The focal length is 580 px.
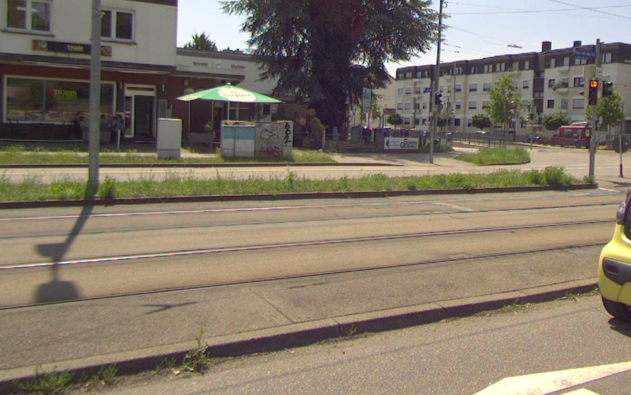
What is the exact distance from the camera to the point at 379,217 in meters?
9.32

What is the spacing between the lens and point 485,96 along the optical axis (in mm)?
75961

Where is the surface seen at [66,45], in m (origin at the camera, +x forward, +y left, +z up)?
(25.22, 10.49, 6.23)

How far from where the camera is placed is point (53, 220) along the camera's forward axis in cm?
840

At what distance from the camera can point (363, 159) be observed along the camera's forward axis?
24422 mm

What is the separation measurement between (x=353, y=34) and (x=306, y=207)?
31844 mm

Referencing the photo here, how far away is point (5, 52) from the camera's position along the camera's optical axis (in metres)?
24.5

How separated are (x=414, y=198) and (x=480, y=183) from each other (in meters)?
2.93

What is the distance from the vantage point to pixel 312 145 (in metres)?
29.1

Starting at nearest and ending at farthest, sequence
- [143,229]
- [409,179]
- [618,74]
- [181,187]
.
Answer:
[143,229]
[181,187]
[409,179]
[618,74]

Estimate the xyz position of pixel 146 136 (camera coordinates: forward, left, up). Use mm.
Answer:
(28868, 8146, 2884)

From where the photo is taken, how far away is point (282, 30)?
3594cm

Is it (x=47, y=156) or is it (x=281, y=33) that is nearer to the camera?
(x=47, y=156)

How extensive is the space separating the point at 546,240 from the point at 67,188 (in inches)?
302

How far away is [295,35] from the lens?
3980cm

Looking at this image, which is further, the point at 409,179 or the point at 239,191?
the point at 409,179

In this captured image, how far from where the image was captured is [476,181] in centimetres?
1404

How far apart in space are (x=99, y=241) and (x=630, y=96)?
76.7 meters

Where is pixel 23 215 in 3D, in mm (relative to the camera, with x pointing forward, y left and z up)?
(8750, 4133, -223)

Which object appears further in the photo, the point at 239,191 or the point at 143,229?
the point at 239,191

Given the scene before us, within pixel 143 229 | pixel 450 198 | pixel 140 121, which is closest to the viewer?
pixel 143 229

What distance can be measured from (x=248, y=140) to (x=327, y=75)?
15407mm

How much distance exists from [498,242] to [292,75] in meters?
29.6
